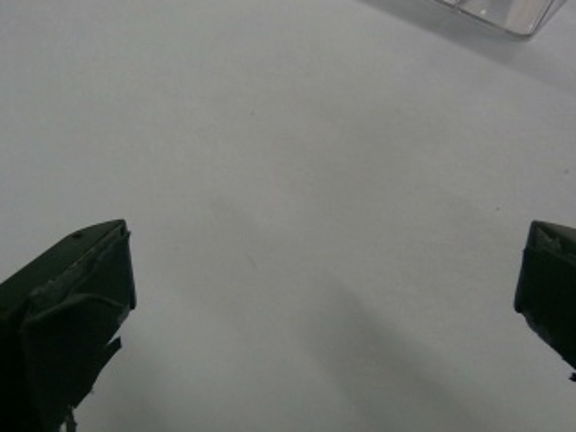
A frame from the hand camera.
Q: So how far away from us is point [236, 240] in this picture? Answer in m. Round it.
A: 0.16 metres.
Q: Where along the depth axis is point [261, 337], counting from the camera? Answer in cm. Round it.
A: 14 centimetres.
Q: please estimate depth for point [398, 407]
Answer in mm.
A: 131 millimetres.
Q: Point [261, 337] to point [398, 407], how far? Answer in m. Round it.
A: 0.05 metres.
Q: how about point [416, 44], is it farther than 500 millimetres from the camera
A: No.
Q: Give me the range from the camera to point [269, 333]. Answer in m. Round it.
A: 0.15 metres.
